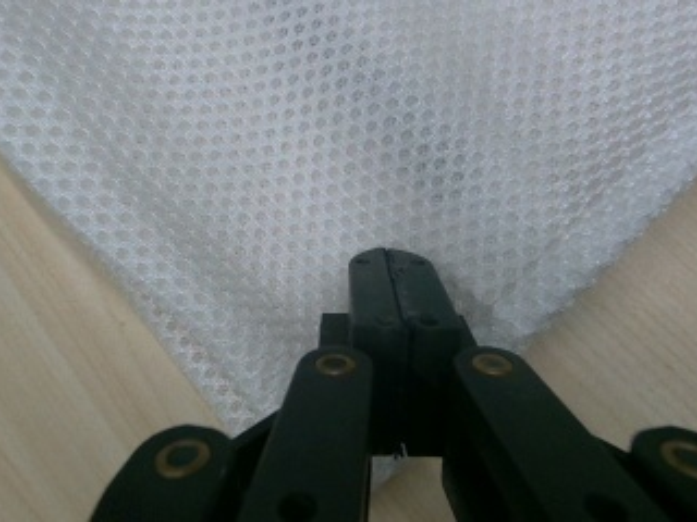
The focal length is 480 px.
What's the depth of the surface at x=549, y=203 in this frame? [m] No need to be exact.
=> About 0.10 metres
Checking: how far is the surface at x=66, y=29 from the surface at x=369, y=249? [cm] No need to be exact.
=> About 9 centimetres
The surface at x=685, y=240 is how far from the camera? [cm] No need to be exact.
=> About 11 centimetres
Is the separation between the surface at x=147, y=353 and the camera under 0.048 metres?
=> Nope
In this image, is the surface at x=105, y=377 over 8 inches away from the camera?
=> Nope
